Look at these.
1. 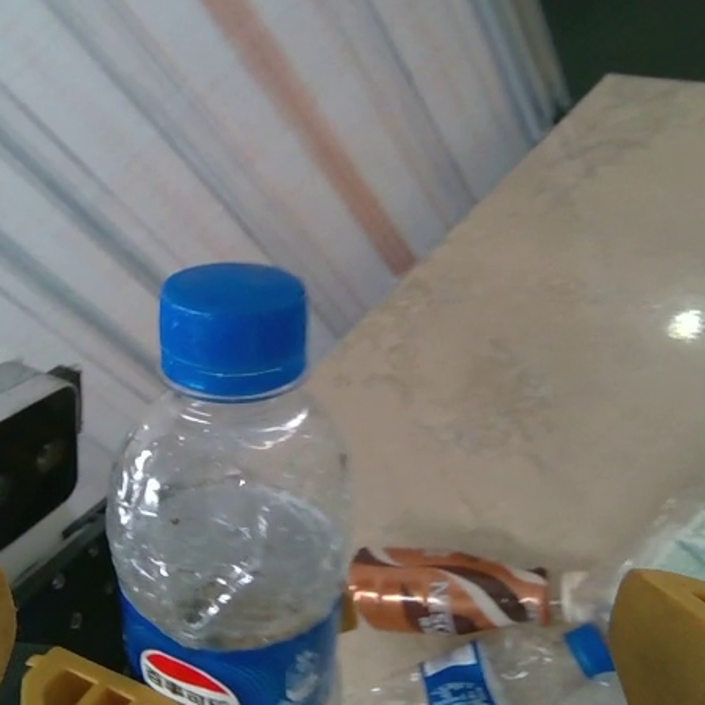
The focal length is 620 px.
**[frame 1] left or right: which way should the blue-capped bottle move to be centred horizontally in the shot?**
right

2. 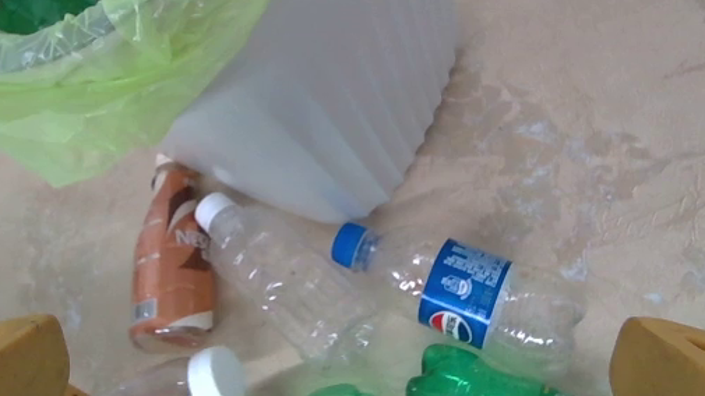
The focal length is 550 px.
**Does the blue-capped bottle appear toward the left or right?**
right

